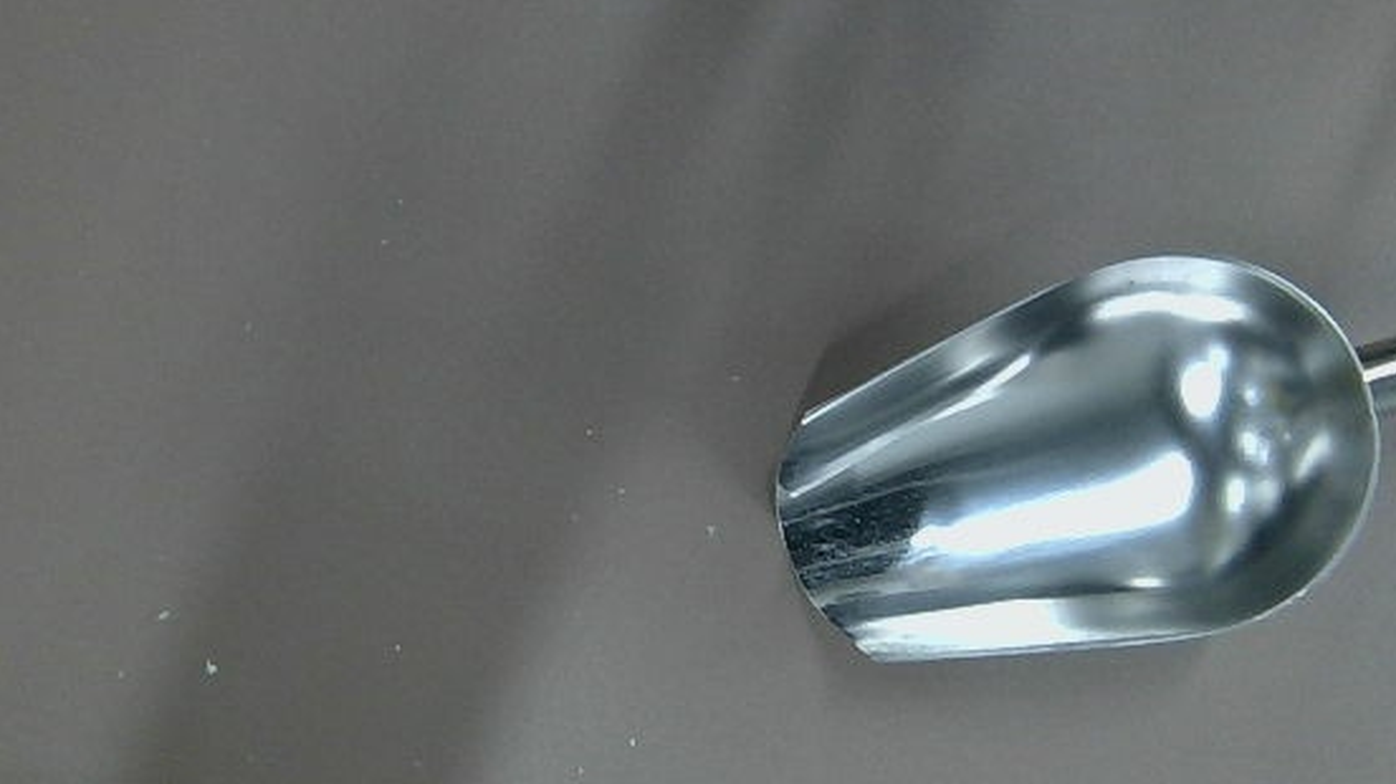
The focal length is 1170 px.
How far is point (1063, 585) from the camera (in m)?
0.304
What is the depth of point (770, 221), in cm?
32.3
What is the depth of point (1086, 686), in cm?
32.3
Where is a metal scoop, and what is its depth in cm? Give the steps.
Pixel: (1091, 464)
Endpoints: (776, 492), (1379, 425)
Size in pixels = √((1379 - 776)² + (492 - 425)²) = 607 px
Real size ≈ 15.2 cm
Distance from the camera = focal length × real size / size in pixels = 1170 × 15.2 / 607 = 29.3 cm
